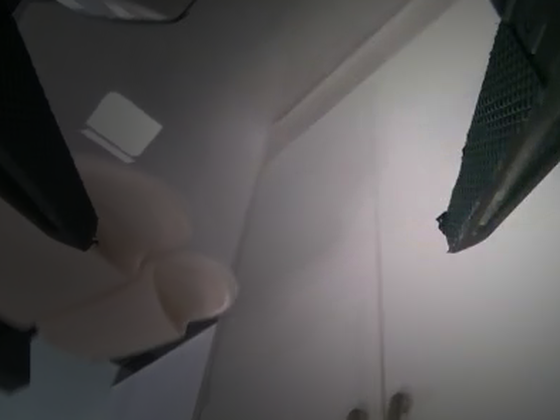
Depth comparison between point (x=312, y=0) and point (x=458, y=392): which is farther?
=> Point (x=312, y=0)
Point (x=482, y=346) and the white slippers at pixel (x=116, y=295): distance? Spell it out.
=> Twenty-one centimetres
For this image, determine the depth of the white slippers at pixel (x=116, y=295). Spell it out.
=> Twenty-three centimetres
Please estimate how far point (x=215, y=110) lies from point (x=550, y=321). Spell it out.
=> Seventy-six centimetres
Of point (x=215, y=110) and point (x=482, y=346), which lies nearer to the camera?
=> Point (x=482, y=346)
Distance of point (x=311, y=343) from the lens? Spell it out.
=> Thirty-nine centimetres
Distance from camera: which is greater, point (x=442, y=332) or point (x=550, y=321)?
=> Point (x=442, y=332)
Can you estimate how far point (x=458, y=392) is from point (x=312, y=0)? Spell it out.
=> Sixty-five centimetres
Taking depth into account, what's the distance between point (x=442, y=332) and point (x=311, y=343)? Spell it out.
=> Thirteen centimetres
